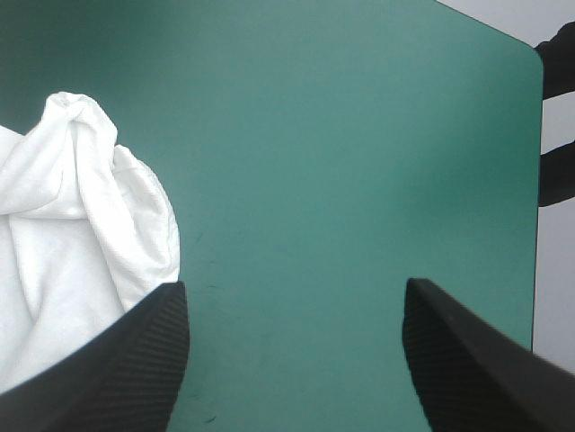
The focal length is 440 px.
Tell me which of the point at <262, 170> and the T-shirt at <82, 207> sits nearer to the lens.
The T-shirt at <82, 207>.
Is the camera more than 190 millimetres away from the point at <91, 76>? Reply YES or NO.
YES.
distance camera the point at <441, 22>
58.0 centimetres.
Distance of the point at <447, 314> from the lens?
9.6 centimetres.
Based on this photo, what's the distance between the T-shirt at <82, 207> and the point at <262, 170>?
16.6 centimetres.
